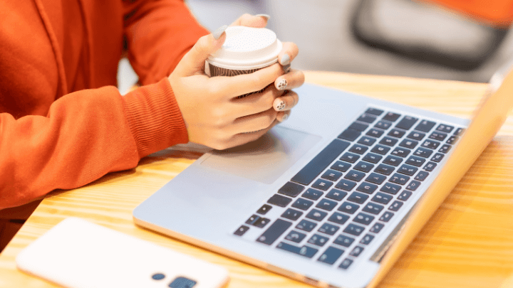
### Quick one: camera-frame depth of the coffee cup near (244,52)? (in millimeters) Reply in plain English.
Maybe 797 millimeters.

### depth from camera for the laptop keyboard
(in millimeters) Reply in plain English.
About 786 millimeters from the camera.

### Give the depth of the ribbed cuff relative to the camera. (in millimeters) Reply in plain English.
It's about 860 millimeters away.

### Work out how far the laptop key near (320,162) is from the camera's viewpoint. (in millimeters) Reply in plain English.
The camera is 833 millimeters from the laptop key near (320,162).

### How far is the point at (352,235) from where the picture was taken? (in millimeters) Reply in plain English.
The depth is 716 millimeters.

